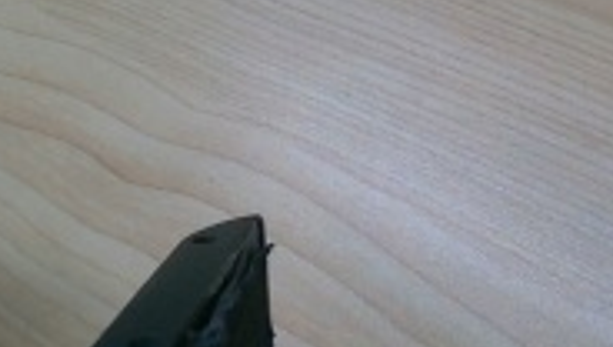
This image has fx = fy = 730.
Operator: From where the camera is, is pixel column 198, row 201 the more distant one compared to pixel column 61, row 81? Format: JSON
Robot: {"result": false}
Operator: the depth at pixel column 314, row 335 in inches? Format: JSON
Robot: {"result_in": 6.5}
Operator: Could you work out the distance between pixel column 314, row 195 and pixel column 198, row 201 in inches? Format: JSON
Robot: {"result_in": 1.2}
